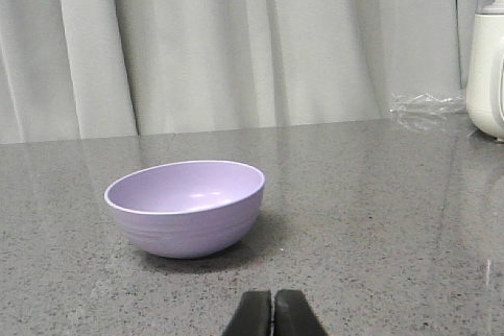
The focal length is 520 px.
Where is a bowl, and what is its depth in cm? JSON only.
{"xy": [204, 194], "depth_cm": 49.9}
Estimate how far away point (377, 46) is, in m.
0.886
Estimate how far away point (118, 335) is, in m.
0.344
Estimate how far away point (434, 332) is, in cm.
32.8
